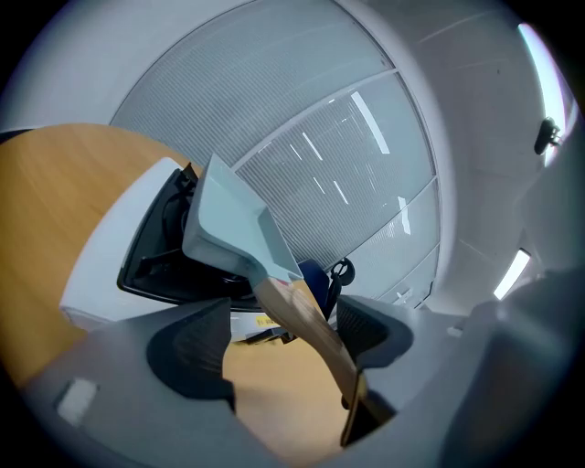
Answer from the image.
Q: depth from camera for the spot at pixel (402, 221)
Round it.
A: 1.14 meters
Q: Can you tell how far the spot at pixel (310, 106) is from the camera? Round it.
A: 0.66 meters
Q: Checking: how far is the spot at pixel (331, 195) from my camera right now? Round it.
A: 0.91 meters
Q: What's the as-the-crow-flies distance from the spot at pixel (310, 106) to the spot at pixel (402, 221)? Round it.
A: 1.27 meters
